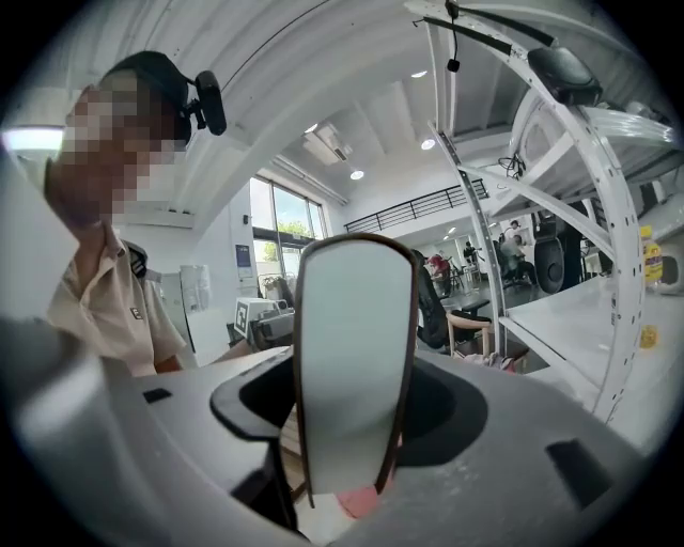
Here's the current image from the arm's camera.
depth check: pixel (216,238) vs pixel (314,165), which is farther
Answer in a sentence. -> Pixel (314,165) is farther.
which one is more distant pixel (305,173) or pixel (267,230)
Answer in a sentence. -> It would be pixel (305,173).
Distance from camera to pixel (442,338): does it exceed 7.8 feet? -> no
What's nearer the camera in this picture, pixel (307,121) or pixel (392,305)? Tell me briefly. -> Closer: pixel (392,305)
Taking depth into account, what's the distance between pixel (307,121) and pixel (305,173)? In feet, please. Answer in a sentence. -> It's about 14.4 feet.
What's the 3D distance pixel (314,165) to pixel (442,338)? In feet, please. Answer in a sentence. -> It's about 20.1 feet.
